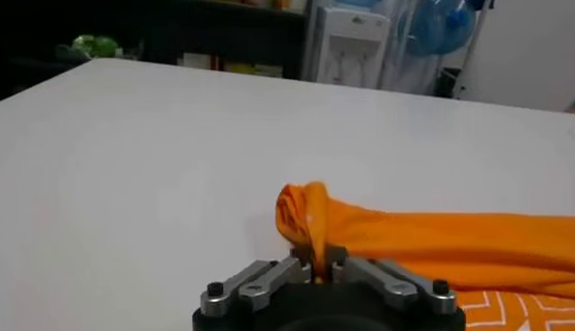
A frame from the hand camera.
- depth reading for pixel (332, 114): 502 millimeters
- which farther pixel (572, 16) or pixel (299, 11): Pixel (572, 16)
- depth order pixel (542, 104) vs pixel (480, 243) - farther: Pixel (542, 104)
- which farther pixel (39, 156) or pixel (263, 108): Pixel (263, 108)
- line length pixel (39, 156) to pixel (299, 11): 1465 millimeters
